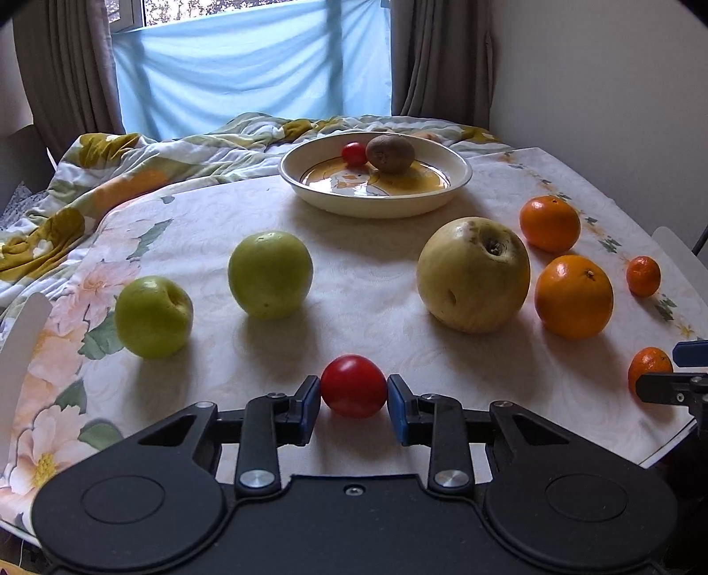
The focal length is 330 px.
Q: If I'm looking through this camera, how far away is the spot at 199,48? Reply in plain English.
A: It's roughly 971 mm from the lens.
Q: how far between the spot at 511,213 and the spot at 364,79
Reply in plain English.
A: Roughly 1363 mm in a straight line.
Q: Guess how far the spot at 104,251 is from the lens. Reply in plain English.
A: Its depth is about 267 mm.
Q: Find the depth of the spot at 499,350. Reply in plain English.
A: Approximately 183 mm.
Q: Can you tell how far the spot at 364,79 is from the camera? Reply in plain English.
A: That's 1257 mm.
